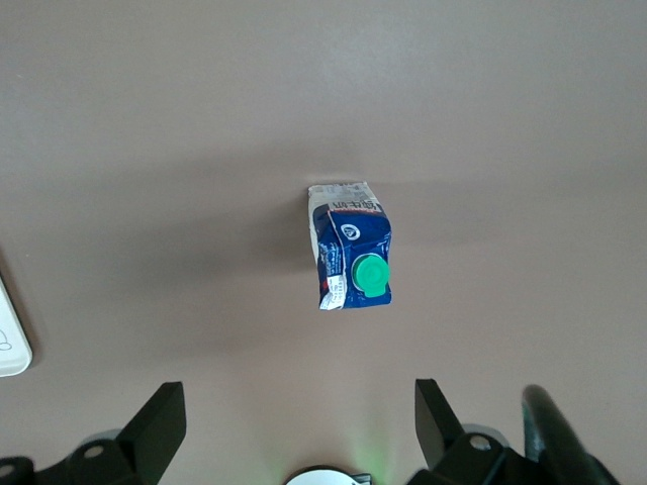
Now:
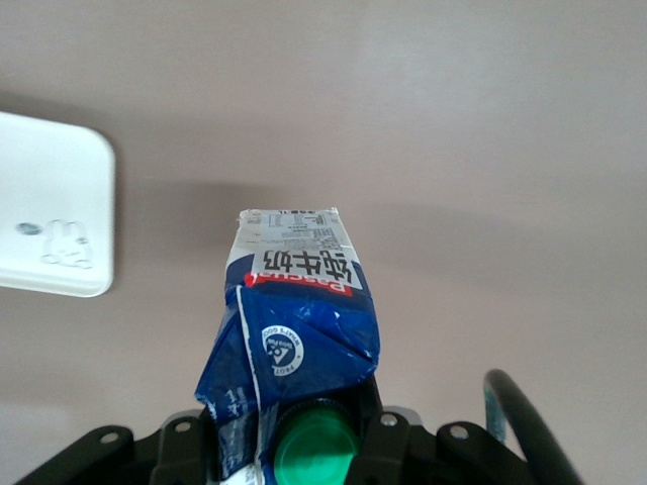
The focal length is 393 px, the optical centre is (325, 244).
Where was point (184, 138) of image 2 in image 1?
[43, 214]
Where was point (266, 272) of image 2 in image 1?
moved
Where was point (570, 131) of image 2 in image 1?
[391, 95]
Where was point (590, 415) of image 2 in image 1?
[541, 359]
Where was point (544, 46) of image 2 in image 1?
[328, 26]
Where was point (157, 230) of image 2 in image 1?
[55, 300]
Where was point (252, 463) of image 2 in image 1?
moved
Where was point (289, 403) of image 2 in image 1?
moved
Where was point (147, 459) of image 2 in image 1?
on the gripper
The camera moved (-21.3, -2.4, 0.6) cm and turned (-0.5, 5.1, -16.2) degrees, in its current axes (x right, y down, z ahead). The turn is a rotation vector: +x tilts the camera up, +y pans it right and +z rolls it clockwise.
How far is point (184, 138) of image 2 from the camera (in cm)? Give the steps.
Match in image 1: (43, 214)
Lens distortion: small
Without the rotation = (43, 214) rotated by (0.5, -5.1, 16.2) degrees = (8, 120)
Shift in x = 8 - 184 = -176 px
Pixels from centre = 8 - 325 = -317 px
Depth = (focal length * move right - pixels from centre * move ahead) / shift = (393 * (-21.3) - (-317) * 0.6) / (-176) = (-8370.9 - (-190.2)) / (-176) = -8180.7 / (-176) = 46.5 cm
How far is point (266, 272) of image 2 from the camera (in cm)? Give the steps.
Match in image 1: it moved, so can't triangulate
Depth by eye ≈ 18.0 cm
